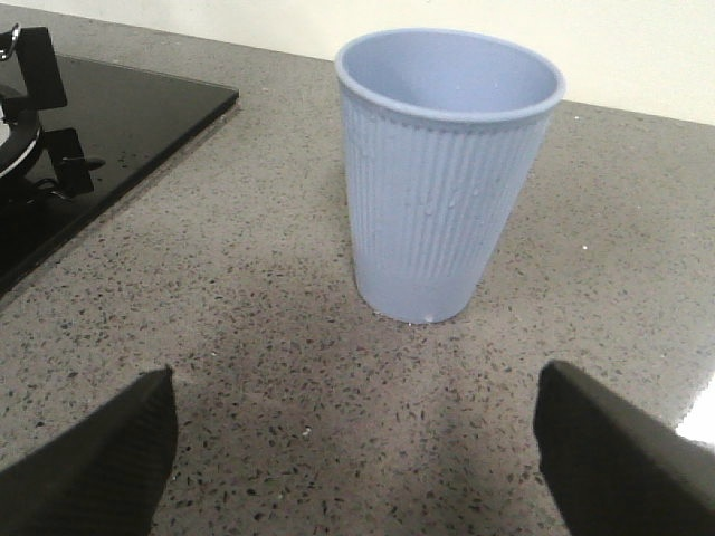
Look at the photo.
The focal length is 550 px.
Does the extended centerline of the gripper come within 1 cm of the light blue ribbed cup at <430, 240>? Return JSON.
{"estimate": false}

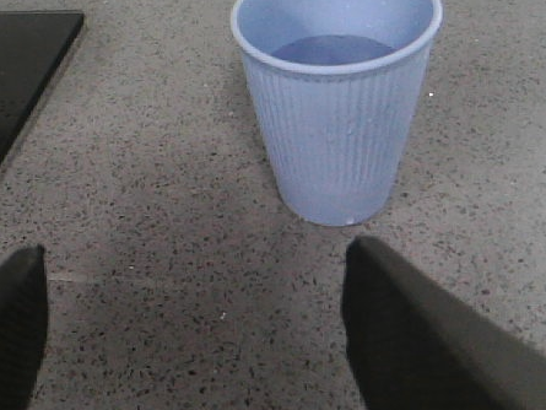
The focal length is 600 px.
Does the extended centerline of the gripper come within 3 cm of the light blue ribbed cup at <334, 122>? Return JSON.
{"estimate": false}

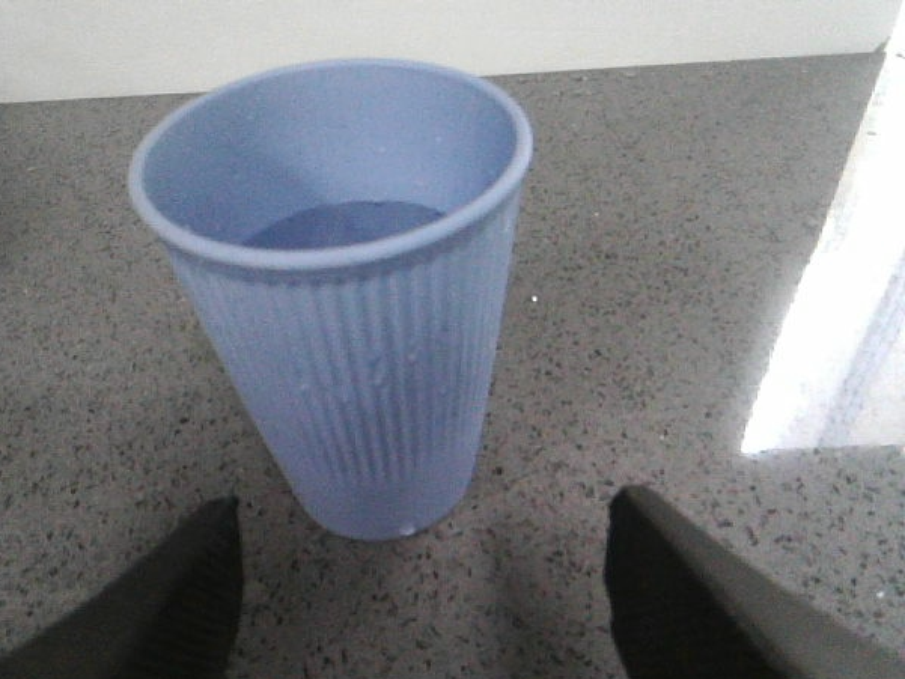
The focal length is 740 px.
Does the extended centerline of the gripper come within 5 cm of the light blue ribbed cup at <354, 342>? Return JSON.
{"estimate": true}

